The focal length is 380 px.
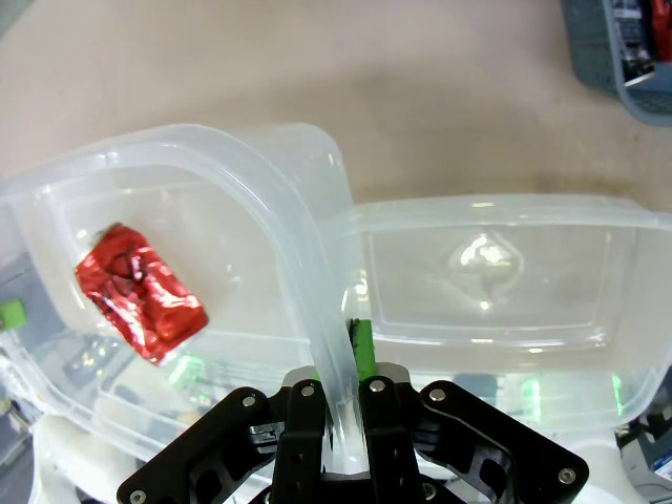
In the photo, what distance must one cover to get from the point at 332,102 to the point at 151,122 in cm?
21.7

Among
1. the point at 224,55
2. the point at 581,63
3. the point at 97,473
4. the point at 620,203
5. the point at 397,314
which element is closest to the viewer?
the point at 581,63

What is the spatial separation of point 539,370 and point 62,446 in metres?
0.780

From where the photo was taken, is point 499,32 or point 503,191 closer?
point 499,32

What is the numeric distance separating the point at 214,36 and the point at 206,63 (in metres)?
0.030

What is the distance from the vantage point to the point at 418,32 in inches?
10.40

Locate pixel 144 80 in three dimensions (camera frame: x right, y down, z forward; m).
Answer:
(-0.215, -0.201, 0.357)

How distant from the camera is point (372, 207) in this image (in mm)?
352

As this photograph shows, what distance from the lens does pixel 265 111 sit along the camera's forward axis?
0.337m

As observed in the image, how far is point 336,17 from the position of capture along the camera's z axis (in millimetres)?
276

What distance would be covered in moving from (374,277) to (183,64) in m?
0.299

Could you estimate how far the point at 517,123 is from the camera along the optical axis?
275 mm

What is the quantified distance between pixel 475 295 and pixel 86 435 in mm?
692

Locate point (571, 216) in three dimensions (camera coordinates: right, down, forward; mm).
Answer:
(209, -39, 294)

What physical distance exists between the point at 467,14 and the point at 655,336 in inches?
14.97

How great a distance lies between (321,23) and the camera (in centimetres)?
28.3

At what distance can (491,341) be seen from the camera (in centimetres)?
37.9

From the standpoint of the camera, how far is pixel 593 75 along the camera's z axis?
218mm

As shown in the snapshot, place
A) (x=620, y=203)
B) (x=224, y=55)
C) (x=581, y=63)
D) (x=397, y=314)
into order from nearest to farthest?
(x=581, y=63) < (x=620, y=203) < (x=224, y=55) < (x=397, y=314)

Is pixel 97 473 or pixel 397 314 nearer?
pixel 397 314

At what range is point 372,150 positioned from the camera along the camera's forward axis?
32.6 centimetres

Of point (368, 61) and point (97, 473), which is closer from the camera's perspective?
point (368, 61)

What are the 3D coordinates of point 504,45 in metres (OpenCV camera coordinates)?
(0.133, -0.170, 0.248)
